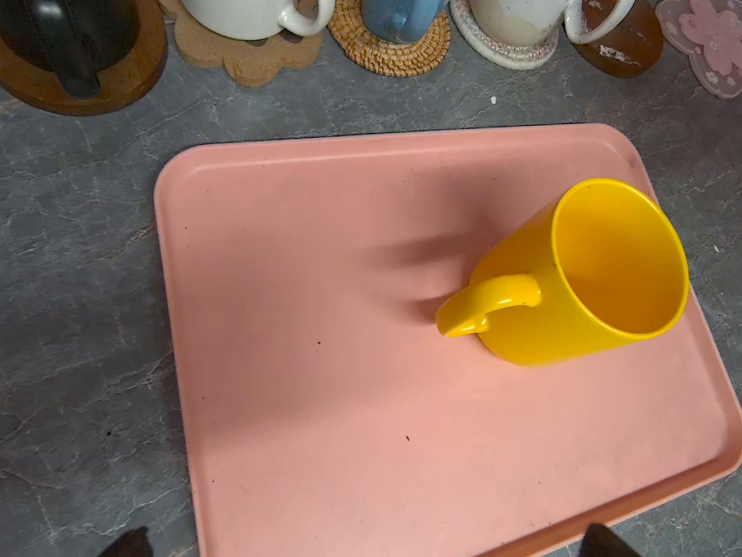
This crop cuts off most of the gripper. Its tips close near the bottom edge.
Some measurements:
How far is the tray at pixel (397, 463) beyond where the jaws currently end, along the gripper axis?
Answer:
Around 13.1 cm forward.
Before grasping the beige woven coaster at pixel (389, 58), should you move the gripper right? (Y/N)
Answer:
Y
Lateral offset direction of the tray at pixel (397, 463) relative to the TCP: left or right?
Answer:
From what I can see, right.
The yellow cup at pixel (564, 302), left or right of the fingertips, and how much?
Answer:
Roughly 9.8 cm to the right.
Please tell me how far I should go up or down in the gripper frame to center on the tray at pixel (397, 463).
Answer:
Move the gripper 10.9 cm down.
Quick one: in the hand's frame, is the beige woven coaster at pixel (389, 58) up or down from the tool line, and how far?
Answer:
Offset is 9.5 cm up.
